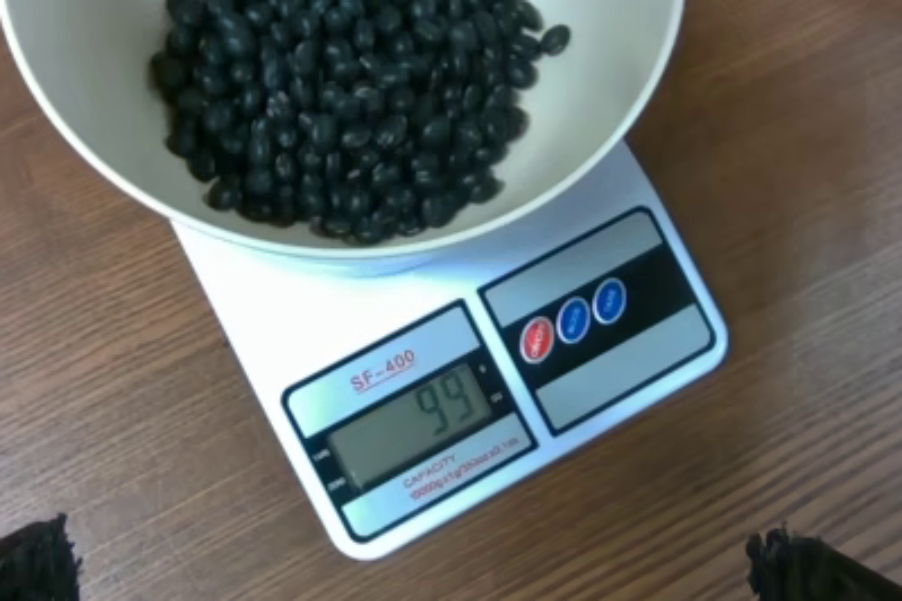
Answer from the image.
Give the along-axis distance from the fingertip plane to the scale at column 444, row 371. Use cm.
About 13.9 centimetres.

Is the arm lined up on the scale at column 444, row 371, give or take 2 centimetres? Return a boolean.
False

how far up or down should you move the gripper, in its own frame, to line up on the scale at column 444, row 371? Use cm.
5.3 centimetres down.

